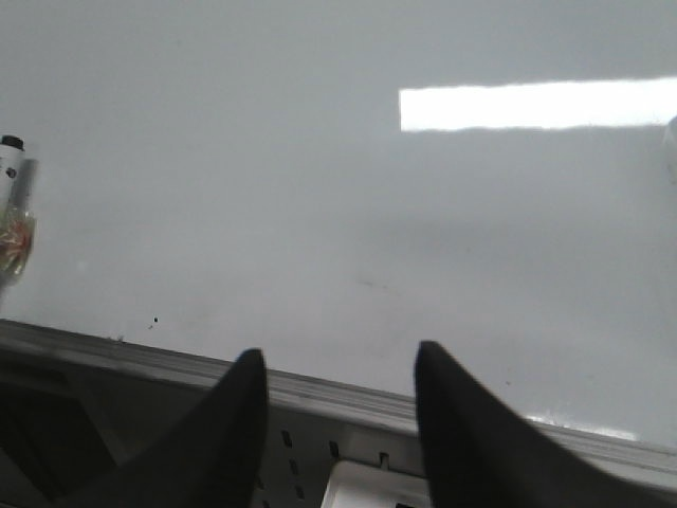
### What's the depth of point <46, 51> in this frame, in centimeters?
Around 38.7cm.

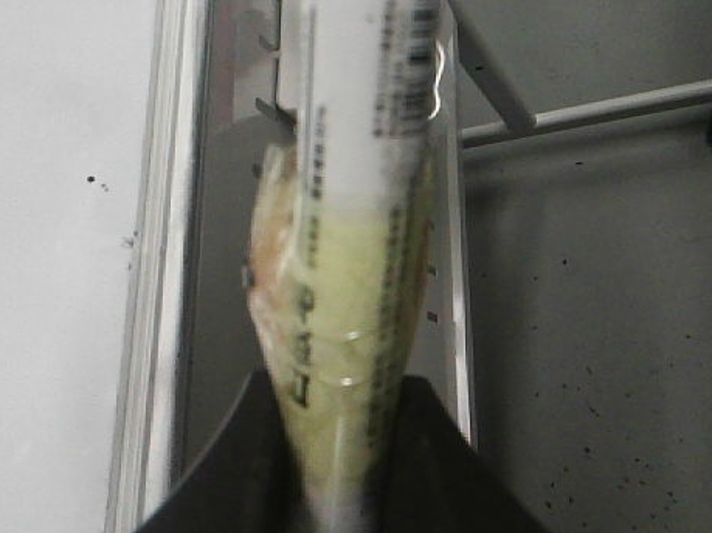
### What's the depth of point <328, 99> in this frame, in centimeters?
Around 9.2cm.

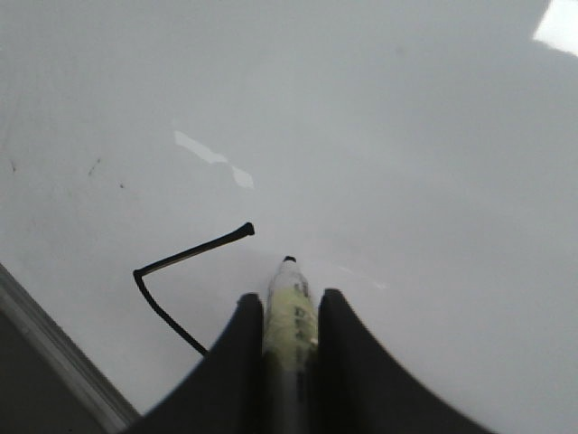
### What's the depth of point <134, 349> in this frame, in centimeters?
Around 22.3cm.

